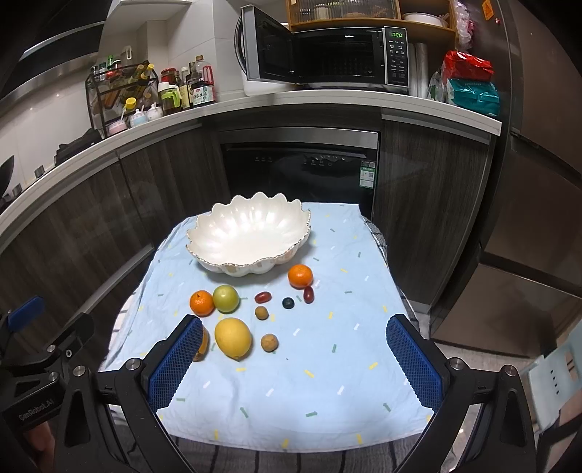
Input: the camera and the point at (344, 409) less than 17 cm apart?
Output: No
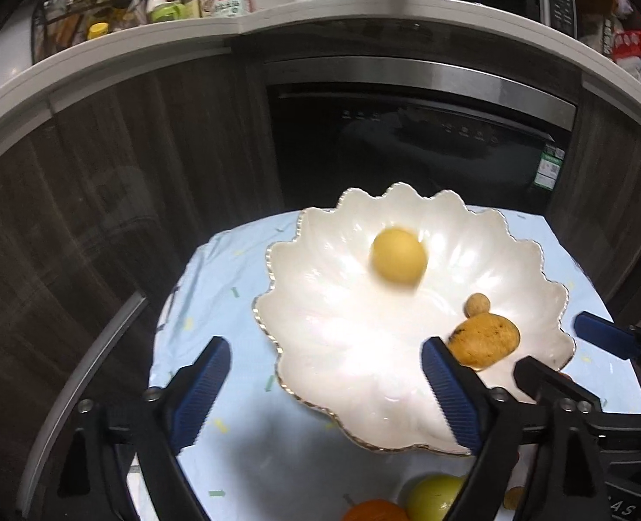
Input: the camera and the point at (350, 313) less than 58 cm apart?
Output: Yes
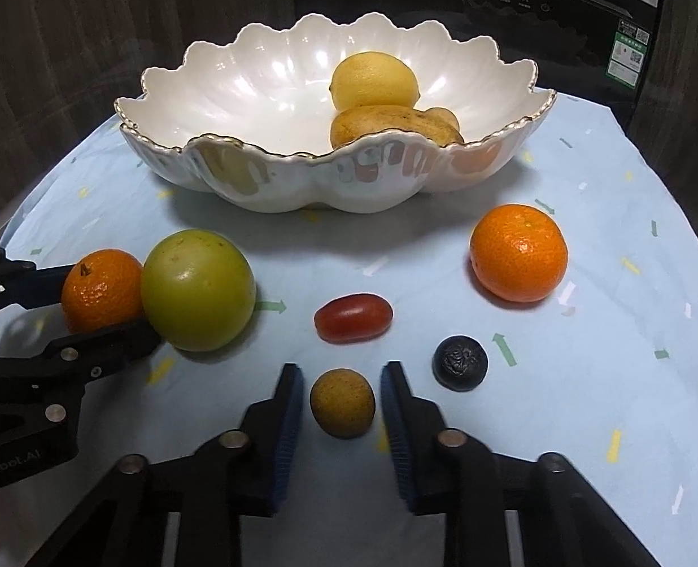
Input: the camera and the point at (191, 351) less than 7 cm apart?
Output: No
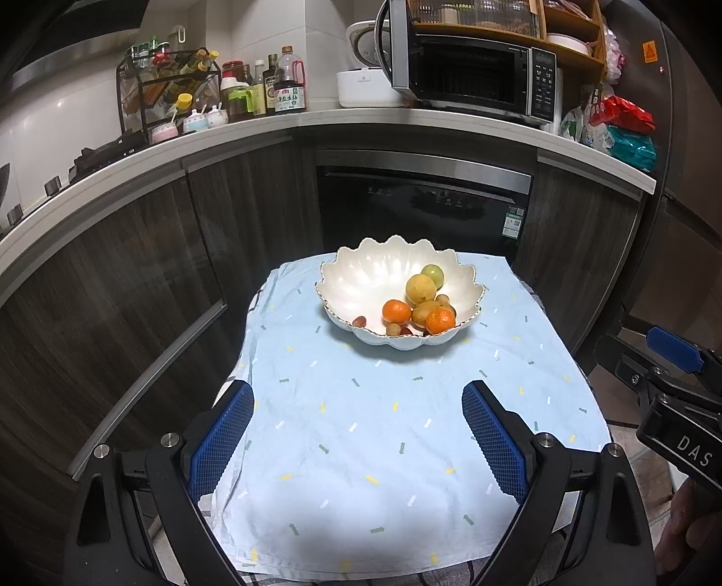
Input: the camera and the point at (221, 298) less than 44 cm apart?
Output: No
